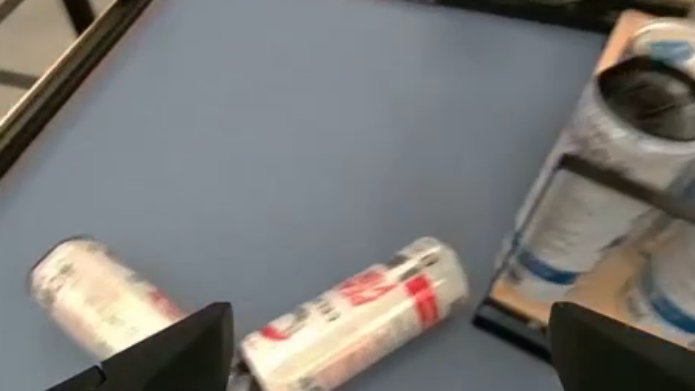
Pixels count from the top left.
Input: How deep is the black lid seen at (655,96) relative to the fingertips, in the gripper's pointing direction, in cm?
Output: 13.7 cm
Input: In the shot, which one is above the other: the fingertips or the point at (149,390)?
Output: The fingertips
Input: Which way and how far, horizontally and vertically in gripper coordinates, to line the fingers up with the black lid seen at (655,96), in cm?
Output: Right by 12.9 cm, up by 3.9 cm
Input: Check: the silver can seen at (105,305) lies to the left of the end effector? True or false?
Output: True
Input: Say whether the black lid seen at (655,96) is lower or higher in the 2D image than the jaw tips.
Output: Higher
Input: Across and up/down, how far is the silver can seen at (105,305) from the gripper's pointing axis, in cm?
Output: Left by 16.2 cm, down by 9.2 cm
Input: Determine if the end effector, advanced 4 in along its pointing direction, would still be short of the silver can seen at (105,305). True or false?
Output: True
